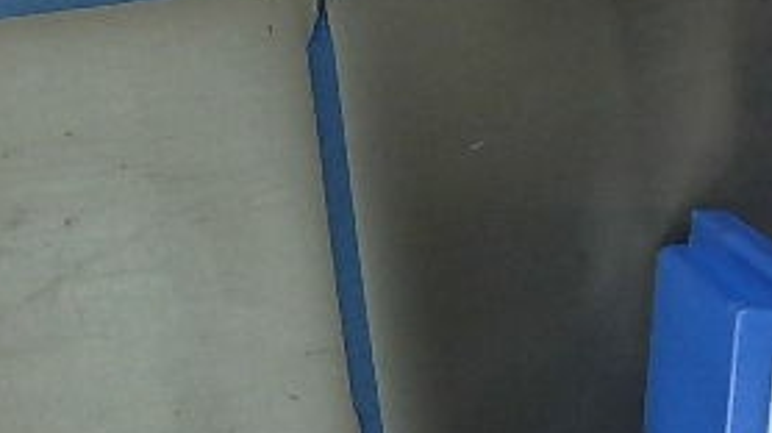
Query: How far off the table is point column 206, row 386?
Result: around 0.000 m
